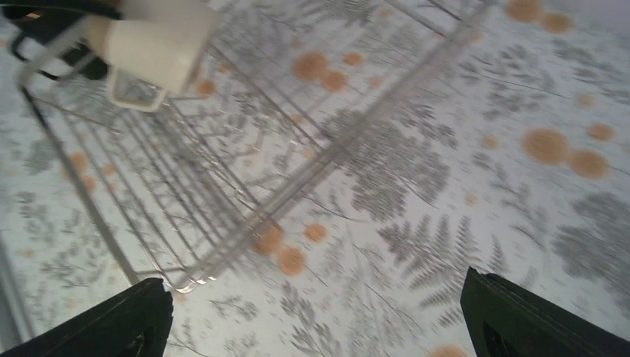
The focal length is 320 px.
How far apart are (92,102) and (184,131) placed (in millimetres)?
166

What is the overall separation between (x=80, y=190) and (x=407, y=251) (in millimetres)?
305

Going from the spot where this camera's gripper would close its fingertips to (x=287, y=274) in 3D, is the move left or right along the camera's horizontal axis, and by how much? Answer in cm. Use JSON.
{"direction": "left", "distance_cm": 3.1}

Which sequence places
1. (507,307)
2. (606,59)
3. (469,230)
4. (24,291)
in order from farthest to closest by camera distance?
1. (24,291)
2. (606,59)
3. (469,230)
4. (507,307)

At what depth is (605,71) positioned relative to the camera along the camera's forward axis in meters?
0.34

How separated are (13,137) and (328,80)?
464mm

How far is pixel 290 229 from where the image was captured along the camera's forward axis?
0.34 metres

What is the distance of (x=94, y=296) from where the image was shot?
1.174 ft

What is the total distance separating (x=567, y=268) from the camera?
11.26 inches

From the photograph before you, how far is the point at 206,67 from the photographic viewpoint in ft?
1.43

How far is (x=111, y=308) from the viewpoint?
73 millimetres

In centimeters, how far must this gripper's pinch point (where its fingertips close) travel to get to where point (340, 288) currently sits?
23.2

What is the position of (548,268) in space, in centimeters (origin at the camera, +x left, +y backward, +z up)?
(-21.3, -28.9, -7.9)

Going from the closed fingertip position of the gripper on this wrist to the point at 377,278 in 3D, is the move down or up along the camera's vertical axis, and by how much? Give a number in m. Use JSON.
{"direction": "down", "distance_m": 0.061}

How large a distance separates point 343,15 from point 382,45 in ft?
0.24

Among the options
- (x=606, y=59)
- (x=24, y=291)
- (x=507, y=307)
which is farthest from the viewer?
(x=24, y=291)

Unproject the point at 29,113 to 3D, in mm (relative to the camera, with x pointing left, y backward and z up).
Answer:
(426, -469, 101)

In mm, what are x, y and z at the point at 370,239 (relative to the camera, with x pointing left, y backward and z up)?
(-55, -325, -59)

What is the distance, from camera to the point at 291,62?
1.360 ft

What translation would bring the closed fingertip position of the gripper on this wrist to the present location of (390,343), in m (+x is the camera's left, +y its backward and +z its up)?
(-0.066, -0.197, -0.115)

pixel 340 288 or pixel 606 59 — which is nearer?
pixel 340 288

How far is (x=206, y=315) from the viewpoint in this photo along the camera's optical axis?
329mm

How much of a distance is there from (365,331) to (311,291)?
6.3 cm

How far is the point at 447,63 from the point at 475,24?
6.6 cm

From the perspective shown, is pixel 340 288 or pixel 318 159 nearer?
pixel 340 288

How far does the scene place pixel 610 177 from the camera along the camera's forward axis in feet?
1.00

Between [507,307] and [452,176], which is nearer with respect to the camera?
[507,307]
